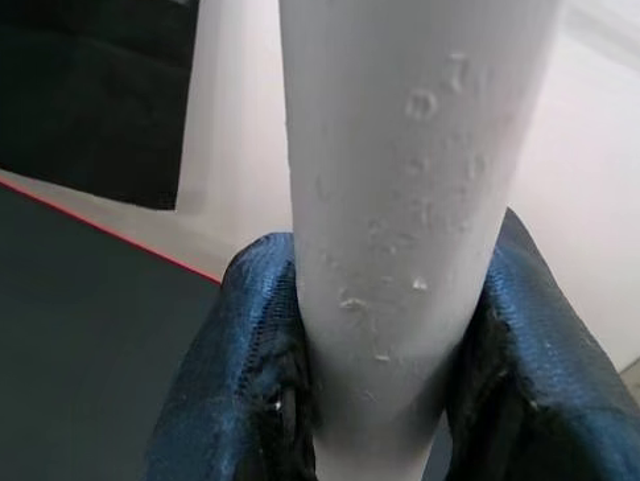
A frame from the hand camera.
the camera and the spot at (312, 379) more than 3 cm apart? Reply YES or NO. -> YES
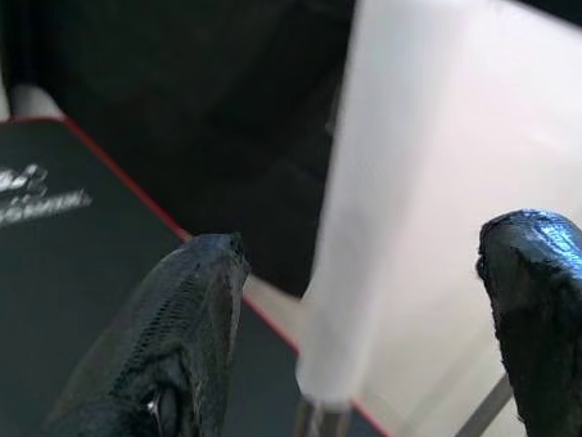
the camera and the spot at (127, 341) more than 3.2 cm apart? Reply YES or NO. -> YES
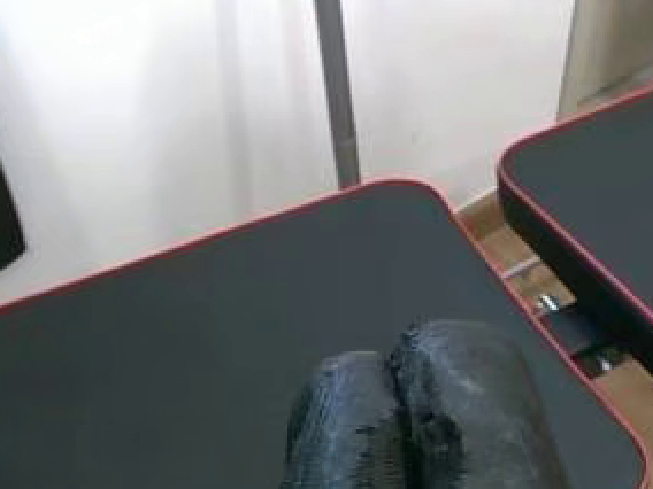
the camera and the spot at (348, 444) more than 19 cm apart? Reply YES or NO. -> NO
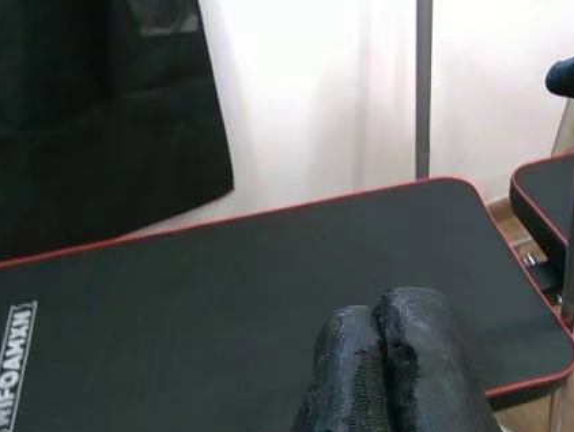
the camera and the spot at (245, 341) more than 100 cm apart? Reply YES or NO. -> NO
